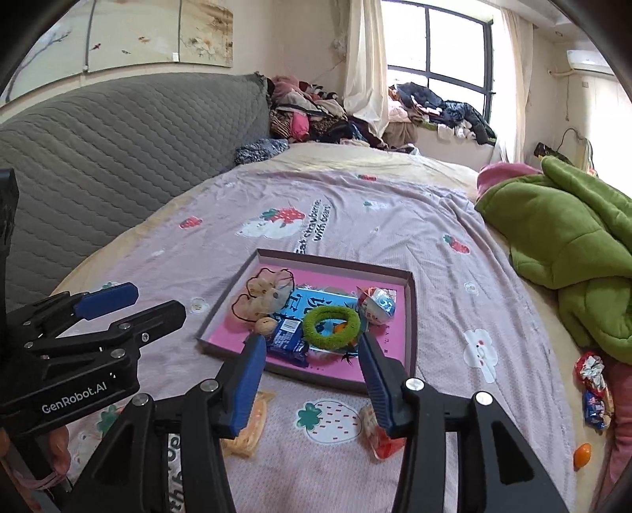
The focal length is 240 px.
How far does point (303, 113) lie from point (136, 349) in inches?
76.88

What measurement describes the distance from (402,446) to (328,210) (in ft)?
1.874

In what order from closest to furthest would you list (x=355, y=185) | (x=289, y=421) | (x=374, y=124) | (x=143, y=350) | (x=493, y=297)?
(x=289, y=421) → (x=143, y=350) → (x=493, y=297) → (x=355, y=185) → (x=374, y=124)

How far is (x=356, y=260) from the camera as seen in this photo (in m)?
0.485

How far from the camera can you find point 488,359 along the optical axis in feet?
0.932

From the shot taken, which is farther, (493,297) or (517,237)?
(517,237)

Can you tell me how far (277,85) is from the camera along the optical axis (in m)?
1.481

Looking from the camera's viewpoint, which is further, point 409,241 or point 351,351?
point 409,241

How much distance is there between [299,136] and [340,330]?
1.637 metres

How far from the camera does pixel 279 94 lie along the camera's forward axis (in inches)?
59.06

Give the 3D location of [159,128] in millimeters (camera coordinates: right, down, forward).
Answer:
(-608, -583, 677)

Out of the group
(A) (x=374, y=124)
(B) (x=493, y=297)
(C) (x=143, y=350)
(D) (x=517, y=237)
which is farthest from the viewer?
(A) (x=374, y=124)

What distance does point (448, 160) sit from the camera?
2196mm

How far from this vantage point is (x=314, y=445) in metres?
0.219

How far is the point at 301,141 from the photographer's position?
1573mm

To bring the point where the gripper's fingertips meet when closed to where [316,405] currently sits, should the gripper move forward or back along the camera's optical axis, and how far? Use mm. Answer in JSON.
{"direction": "forward", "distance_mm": 133}

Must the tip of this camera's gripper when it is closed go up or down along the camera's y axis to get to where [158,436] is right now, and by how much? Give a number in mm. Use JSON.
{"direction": "down", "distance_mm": 19}

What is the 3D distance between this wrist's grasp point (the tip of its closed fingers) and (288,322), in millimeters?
210

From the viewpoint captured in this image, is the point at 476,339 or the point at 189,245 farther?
the point at 189,245

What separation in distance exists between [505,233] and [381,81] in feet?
7.018

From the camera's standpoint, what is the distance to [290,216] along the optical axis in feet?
2.010

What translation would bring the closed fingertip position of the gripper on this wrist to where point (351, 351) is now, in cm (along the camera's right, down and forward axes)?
(5.1, 6.8, 19.2)

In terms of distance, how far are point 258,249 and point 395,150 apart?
6.909ft

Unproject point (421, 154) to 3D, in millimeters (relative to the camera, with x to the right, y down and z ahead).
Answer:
(1184, -1345, 2243)

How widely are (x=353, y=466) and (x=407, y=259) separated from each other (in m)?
0.399

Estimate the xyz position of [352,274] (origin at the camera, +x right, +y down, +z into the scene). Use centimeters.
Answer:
(7.0, -0.3, 43.8)

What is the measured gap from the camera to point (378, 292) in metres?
0.340
